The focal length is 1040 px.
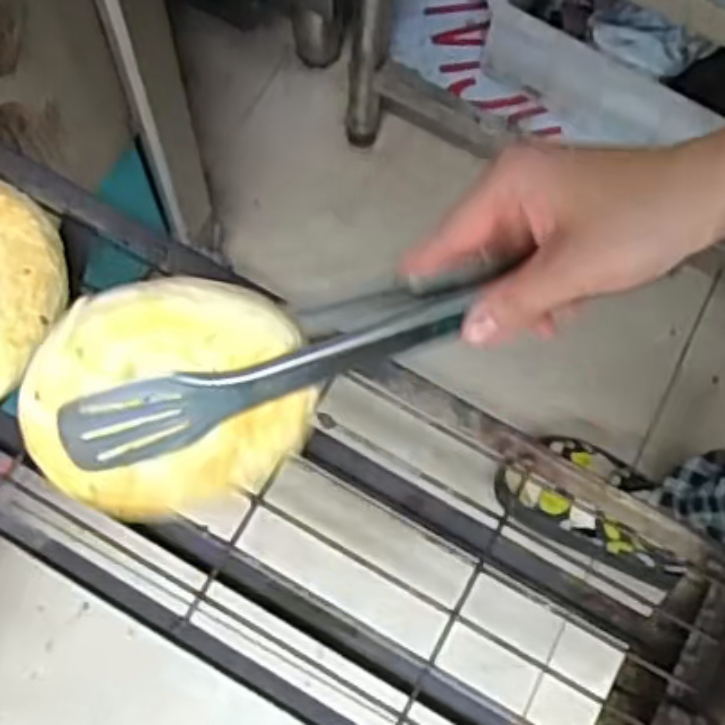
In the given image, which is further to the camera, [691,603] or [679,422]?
[679,422]

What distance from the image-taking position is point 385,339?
436 millimetres

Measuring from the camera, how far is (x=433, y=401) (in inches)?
20.16

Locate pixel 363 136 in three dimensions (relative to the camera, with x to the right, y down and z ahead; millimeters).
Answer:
(1, -287, 1305)

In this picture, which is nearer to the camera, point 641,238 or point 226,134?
point 641,238

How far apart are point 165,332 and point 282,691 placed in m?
0.18

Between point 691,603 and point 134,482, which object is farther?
point 691,603

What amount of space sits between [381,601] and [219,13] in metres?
0.85

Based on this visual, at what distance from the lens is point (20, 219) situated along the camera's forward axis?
0.49 m

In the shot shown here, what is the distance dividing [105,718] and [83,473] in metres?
0.80

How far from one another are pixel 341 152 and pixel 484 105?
0.825 ft

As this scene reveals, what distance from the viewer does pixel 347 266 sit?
1271 mm

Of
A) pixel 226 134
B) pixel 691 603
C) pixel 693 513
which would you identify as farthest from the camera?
pixel 226 134

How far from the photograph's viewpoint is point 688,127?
41.20 inches

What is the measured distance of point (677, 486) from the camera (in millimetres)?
1034

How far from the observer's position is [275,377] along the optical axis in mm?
426

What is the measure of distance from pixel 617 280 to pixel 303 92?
0.97m

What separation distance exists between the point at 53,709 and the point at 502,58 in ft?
2.77

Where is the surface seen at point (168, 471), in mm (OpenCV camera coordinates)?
(-82, 46, 439)

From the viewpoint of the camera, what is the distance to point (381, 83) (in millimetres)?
1148

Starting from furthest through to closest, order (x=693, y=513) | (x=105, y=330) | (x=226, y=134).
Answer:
(x=226, y=134) → (x=693, y=513) → (x=105, y=330)

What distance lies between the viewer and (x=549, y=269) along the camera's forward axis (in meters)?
0.42

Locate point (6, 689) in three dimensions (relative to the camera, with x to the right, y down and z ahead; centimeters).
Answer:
(-38.0, 34.8, 112.6)
